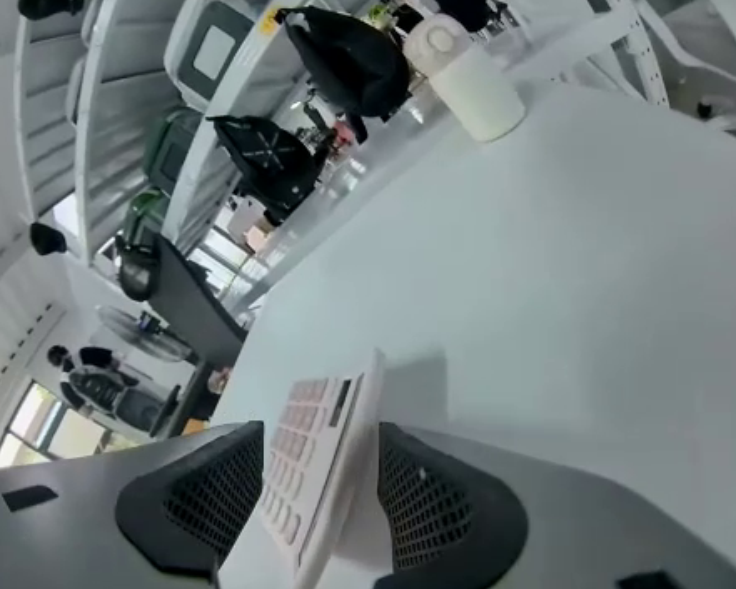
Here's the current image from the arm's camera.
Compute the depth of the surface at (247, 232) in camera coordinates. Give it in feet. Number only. 8.6
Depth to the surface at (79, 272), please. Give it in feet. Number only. 7.8
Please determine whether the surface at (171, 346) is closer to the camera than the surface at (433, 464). no
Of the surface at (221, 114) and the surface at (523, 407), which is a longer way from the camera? surface at (221, 114)
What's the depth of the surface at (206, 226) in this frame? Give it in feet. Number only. 3.9
